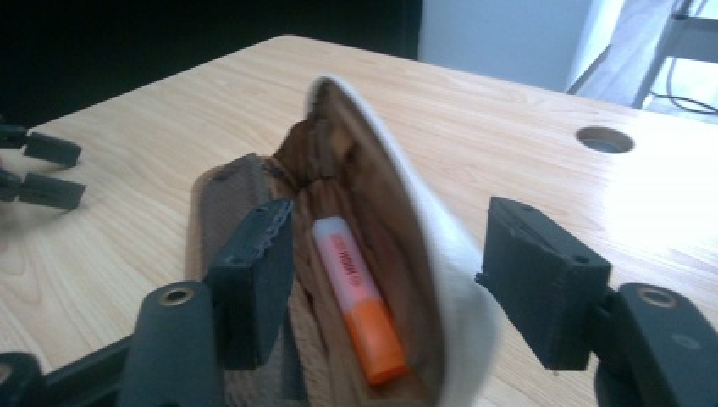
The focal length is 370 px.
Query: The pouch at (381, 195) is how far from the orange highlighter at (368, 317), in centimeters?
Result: 7.0cm
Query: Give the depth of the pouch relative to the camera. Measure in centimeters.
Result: 17.9cm
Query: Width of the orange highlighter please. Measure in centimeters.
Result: 2.3cm
